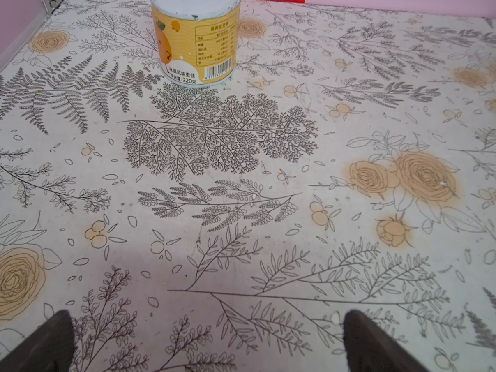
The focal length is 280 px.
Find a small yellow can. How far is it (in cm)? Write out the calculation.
Position in the image: (196, 32)
Edges: (155, 33), (238, 22)
Apparent span = √((238 - 155)² + (33 - 22)²) = 84 px
Physical span ≈ 6.9 cm
Distance from the camera = focal length · physical span / apparent span = 280 · 6.9 / 84 = 23.0 cm
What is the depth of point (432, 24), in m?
0.314
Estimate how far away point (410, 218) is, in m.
0.181
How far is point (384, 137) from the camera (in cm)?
22.0
